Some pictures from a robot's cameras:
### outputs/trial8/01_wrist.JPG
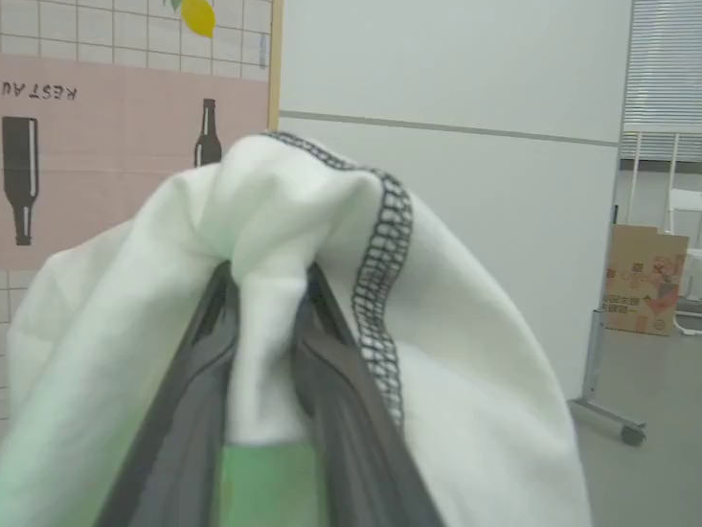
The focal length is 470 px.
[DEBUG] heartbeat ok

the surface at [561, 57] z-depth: 137.9 cm
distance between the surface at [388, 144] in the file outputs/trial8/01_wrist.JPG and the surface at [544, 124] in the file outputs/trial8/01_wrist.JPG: 52.0 cm
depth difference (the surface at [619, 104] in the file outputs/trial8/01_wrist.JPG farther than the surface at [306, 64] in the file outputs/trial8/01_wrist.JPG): 52.3 cm
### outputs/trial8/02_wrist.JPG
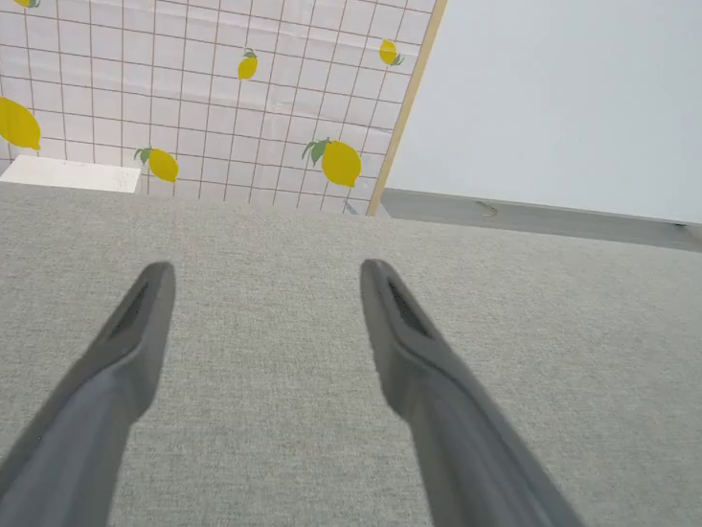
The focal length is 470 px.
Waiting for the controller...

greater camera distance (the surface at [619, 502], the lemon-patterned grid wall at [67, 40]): The lemon-patterned grid wall at [67, 40]
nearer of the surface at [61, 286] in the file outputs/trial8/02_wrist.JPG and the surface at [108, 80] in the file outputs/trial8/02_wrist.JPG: The surface at [61, 286] in the file outputs/trial8/02_wrist.JPG
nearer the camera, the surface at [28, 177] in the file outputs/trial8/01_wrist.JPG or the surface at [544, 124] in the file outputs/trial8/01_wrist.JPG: The surface at [28, 177] in the file outputs/trial8/01_wrist.JPG
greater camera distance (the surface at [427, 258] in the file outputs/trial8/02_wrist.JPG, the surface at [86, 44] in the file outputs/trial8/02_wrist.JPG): The surface at [86, 44] in the file outputs/trial8/02_wrist.JPG
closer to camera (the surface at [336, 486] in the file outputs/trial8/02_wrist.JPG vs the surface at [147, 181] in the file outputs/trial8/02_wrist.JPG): The surface at [336, 486] in the file outputs/trial8/02_wrist.JPG
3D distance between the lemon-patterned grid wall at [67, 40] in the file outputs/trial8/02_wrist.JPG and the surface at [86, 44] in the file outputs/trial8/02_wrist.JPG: 3.0 cm
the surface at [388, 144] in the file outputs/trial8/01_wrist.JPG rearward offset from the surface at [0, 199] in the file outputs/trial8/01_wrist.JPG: 56.5 cm
